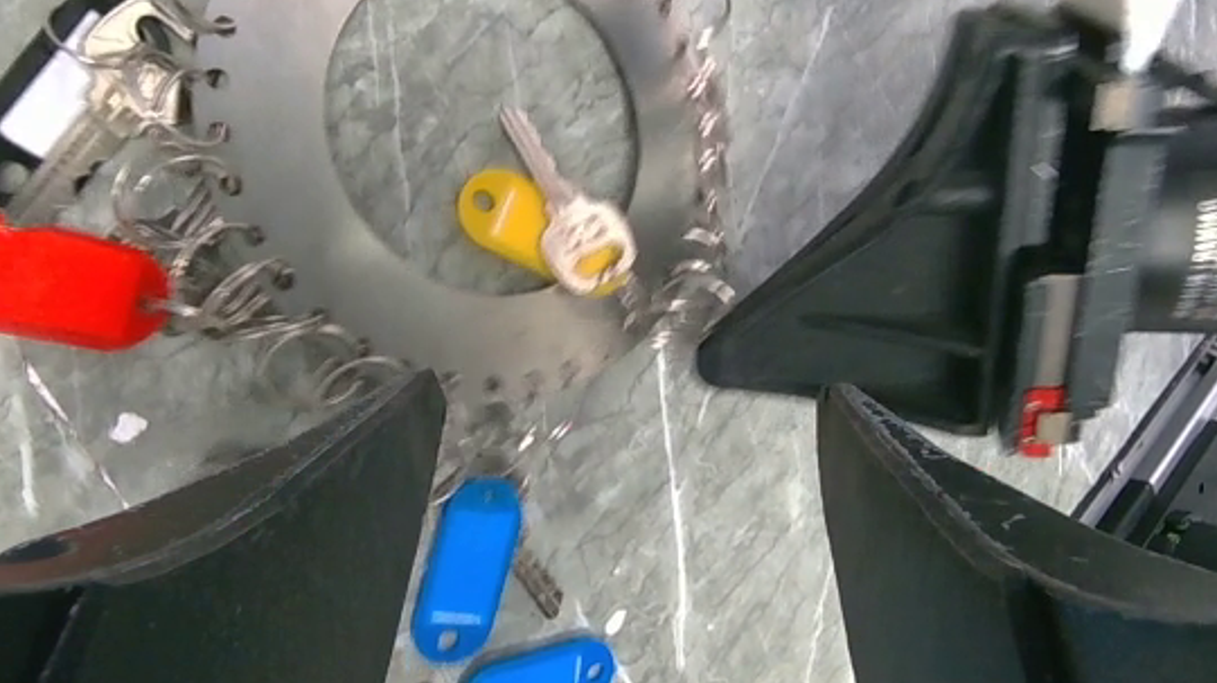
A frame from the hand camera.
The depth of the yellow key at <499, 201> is 0.226 meters.
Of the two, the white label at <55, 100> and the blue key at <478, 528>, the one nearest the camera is the white label.
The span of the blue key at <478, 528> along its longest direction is 0.048 meters.
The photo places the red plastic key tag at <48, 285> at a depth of 0.168 meters.
